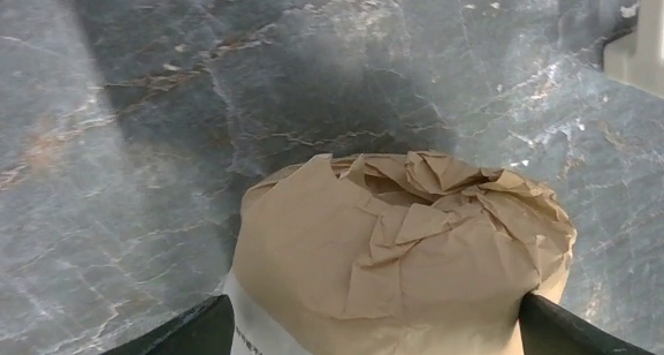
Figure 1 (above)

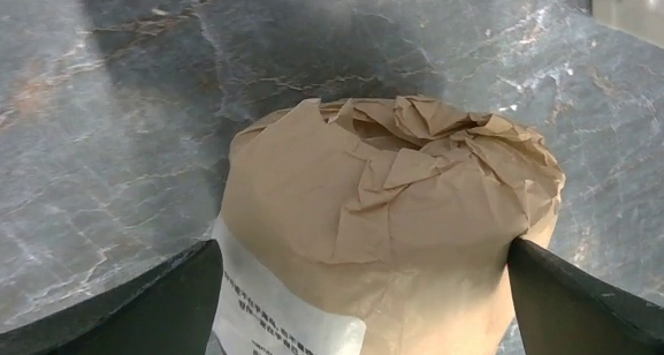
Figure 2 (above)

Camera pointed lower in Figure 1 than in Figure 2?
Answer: no
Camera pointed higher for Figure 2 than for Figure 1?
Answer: no
